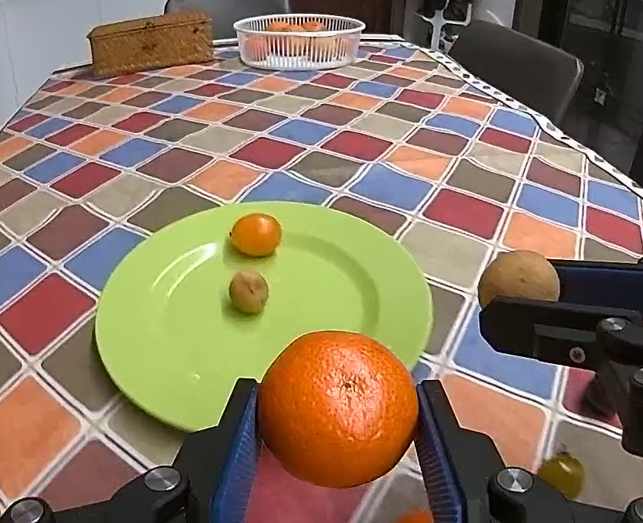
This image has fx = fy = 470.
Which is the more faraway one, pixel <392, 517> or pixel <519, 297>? Between pixel <392, 517> and pixel <519, 297>, the greater distance from the camera belongs to pixel <392, 517>.
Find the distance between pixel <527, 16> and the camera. The range from the camera to pixel <527, 16> is 1648 millimeters.
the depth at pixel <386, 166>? From where the picture was taken, pixel <386, 166> is about 491 millimeters away.
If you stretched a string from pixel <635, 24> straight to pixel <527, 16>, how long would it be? The Euclidean distance from pixel <635, 24> to pixel <527, 16> measures 529 millimeters.
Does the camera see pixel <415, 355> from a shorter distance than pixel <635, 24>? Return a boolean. True
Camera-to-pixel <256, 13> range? Pixel <256, 13> is at a depth of 1172 millimeters.
